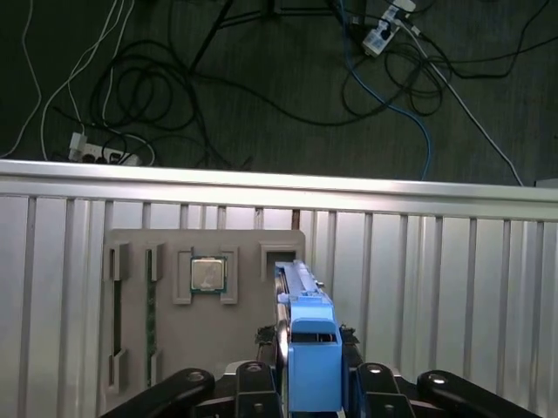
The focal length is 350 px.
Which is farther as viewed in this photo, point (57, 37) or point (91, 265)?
point (57, 37)

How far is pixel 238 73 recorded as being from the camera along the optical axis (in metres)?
1.18

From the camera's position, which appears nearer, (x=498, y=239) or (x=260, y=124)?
(x=498, y=239)

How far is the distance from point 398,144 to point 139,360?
1.10 meters

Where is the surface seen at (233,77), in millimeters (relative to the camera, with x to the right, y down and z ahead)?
(-156, -464, 1177)

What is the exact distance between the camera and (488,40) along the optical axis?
1.22m

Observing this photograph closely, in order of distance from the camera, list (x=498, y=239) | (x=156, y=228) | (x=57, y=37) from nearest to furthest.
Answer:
(x=156, y=228) < (x=498, y=239) < (x=57, y=37)

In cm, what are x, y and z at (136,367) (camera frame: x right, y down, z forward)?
(-14.6, 15.8, 35.1)

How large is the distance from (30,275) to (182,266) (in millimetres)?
162

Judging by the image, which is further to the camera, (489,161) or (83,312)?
(489,161)

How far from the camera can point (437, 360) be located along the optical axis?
37.6 cm

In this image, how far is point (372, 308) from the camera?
1.226ft

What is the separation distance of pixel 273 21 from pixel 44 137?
878 mm

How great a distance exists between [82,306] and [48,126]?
3.528ft

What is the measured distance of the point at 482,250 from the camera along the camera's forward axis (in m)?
0.38

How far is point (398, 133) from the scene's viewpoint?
120.8cm

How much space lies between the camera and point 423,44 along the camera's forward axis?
1214 millimetres

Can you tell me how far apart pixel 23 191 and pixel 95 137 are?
3.033ft

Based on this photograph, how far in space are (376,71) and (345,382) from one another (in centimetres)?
125.6

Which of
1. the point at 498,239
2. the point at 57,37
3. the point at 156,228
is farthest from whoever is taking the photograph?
the point at 57,37

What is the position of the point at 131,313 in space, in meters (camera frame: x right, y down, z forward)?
(-0.152, 0.102, 0.352)

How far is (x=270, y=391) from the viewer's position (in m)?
0.10

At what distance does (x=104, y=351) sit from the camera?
1.118 feet
